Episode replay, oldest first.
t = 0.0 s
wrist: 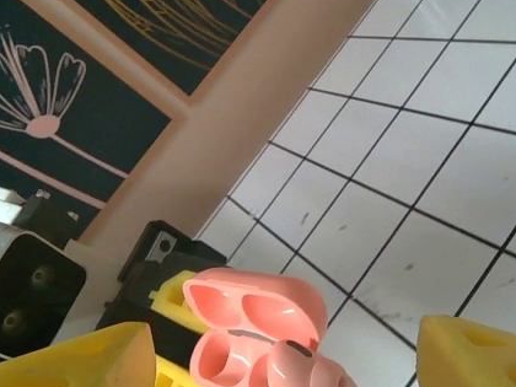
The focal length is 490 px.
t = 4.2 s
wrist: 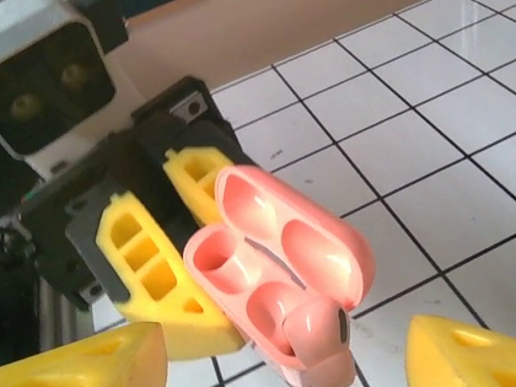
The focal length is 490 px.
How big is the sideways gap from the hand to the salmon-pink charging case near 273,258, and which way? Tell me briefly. 2mm to the left.
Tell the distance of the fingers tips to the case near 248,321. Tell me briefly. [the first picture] Distance is 61mm.
